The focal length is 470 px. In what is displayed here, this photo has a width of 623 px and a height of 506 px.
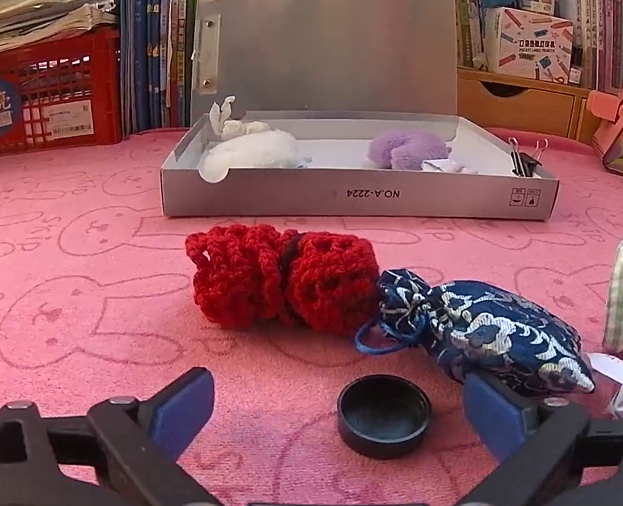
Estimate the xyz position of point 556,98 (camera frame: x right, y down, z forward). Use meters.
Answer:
(0.340, -0.221, 0.568)

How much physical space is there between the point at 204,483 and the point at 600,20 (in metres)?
0.737

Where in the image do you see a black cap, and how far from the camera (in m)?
[384,424], 0.157 m

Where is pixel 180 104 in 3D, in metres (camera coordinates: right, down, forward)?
(-0.162, -0.182, 0.539)

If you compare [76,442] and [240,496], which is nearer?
[76,442]

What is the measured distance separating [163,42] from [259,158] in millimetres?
292

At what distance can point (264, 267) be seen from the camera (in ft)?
0.627

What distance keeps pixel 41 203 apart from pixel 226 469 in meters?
0.307

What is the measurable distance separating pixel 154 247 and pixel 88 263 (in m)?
0.044

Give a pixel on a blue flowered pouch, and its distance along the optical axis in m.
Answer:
(484,340), 0.142 m

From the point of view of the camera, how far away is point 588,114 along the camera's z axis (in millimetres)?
571

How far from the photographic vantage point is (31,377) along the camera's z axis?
17.3 centimetres

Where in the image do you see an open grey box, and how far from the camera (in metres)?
(358, 192), 0.319 metres

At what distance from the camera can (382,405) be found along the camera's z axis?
0.535 feet

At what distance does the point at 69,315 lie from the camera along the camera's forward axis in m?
0.215

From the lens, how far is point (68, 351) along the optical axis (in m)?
0.191

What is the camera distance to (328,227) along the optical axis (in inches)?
12.26

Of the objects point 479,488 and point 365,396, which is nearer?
point 479,488

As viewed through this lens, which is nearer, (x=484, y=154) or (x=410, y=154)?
(x=410, y=154)

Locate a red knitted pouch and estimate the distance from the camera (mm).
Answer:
(281, 280), 196 mm

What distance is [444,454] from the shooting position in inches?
5.90
